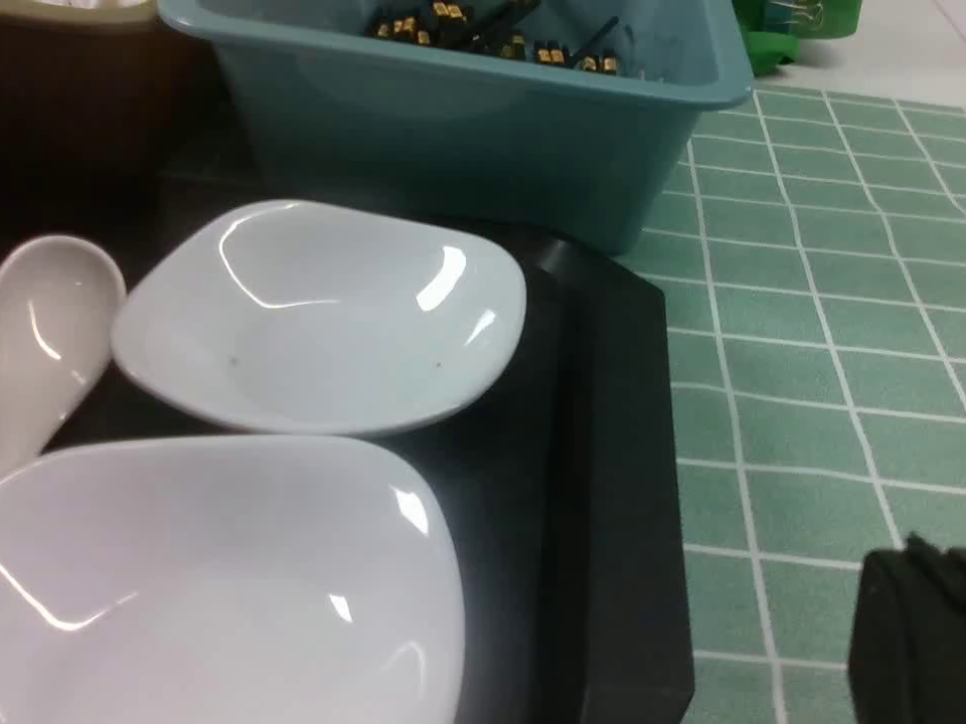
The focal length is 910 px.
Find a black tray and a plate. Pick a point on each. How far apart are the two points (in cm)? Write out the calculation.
Black tray: at (548, 471), depth ≈ 31.6 cm
Plate: at (325, 320), depth ≈ 35.3 cm
Gap in the image plane ≈ 10.4 cm
Depth gap = 35.3 - 31.6 = 3.7 cm
Distance = sqrt(gap in the image plane^2 + depth gap^2) = sqrt(10.4^2 + 3.7^2) = 11.0 cm
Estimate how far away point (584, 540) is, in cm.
26.5
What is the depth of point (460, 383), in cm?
30.6
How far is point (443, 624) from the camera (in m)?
0.236
